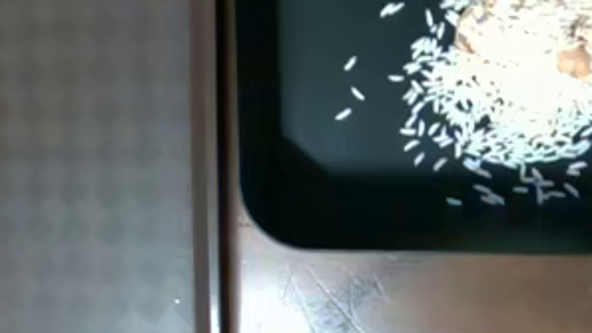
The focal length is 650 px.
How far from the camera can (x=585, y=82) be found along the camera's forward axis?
250 millimetres

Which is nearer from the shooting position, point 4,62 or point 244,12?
point 244,12

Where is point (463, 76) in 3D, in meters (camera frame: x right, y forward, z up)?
(0.065, 0.256, 0.035)

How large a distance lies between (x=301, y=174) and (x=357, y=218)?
0.096 ft

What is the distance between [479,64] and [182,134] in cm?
12.3

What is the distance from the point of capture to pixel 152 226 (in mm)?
282

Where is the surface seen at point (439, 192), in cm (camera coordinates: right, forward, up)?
(5.7, 26.4, -1.0)

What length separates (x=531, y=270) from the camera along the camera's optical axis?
0.266 meters

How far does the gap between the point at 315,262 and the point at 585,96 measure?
0.408 feet

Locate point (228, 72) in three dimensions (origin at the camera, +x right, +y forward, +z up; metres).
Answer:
(-0.028, 0.264, 0.038)

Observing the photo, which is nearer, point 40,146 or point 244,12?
point 244,12

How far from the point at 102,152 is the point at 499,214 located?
16.8 cm

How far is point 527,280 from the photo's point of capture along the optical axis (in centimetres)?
26.7

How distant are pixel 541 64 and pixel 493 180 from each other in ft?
0.156

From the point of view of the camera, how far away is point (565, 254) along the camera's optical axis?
239 millimetres

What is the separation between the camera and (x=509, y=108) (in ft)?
0.837

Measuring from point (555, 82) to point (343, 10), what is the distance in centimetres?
8.5

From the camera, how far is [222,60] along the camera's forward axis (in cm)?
26.6

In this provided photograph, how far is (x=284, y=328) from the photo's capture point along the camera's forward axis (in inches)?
11.16

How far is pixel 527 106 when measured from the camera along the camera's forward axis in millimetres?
254
